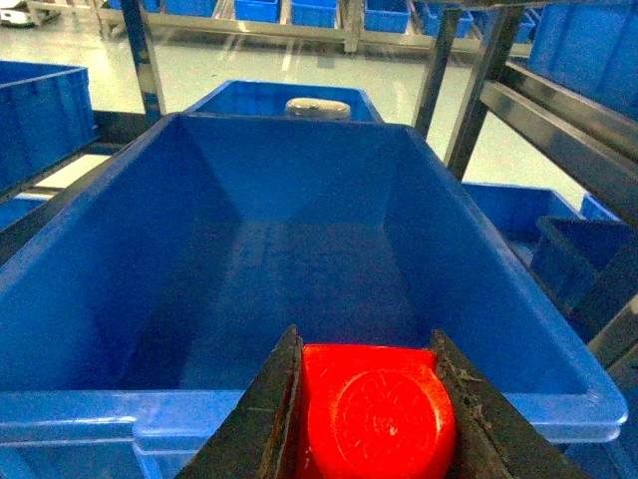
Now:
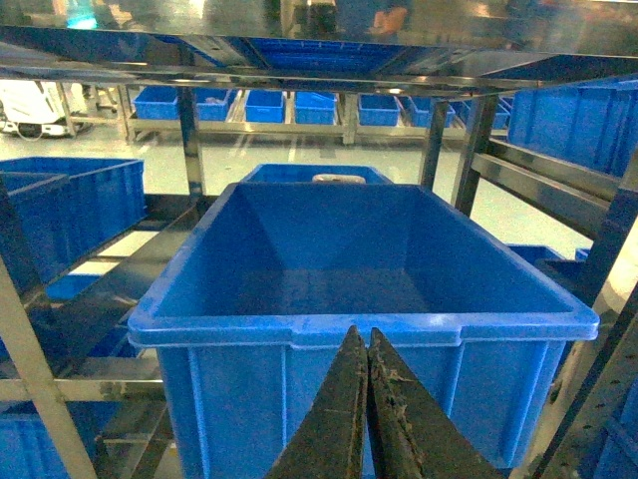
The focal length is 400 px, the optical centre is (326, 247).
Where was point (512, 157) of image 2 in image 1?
[529, 89]
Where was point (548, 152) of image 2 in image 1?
[575, 85]
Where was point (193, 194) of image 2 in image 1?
[150, 112]
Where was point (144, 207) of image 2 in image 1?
[93, 126]
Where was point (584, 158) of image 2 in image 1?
[620, 97]
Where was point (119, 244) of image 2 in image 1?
[62, 172]
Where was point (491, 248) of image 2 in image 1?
[485, 245]
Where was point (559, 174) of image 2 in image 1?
[582, 118]
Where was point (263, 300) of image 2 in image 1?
[208, 263]
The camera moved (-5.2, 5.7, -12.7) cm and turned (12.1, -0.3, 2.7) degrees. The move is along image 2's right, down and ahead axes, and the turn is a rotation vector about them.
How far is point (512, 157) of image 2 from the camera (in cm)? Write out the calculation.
Match in image 1: (529, 89)
Lens distortion: small
With the camera's turn undone = (529, 89) rotated by (-12.1, 0.3, -2.7) degrees = (514, 171)
Shift in y = 171 − 157 = 14 px
Pixels from centre = 171 − 247 = -76 px
Depth = (focal length × move down − pixels from centre × move ahead) ÷ shift = (400 × 5.7 − (-76) × (-12.7)) ÷ 14 = (2280 − 965.2) ÷ 14 = 1314.8 ÷ 14 = 93.9 cm
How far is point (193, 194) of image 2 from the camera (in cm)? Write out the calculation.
Match in image 1: (150, 112)
Lens distortion: small
With the camera's turn undone = (150, 112) rotated by (-12.1, 0.3, -2.7) degrees = (156, 209)
Shift in x = 156 − 193 = -37 px
Pixels from centre = 156 − 326 = -170 px
Depth = (focal length × move right − pixels from centre × move ahead) ÷ shift = (400 × (-5.2) − (-170) × (-12.7)) ÷ (-37) = (-2080 − 2159) ÷ (-37) = -4239 ÷ (-37) = 114.6 cm
